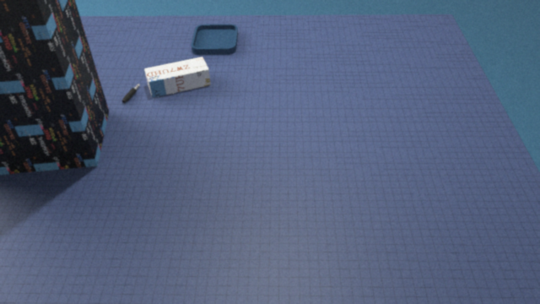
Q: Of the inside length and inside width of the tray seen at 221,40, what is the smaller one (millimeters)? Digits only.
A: 63
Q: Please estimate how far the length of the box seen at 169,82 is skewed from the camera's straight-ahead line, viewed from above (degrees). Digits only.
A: 70
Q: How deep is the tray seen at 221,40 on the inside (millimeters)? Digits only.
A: 8
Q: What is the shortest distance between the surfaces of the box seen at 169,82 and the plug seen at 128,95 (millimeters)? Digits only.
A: 11
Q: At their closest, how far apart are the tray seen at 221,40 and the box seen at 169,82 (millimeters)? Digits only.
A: 48
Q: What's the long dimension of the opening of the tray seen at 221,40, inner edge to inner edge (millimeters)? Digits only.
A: 72
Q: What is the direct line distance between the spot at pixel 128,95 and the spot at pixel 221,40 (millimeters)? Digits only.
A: 191
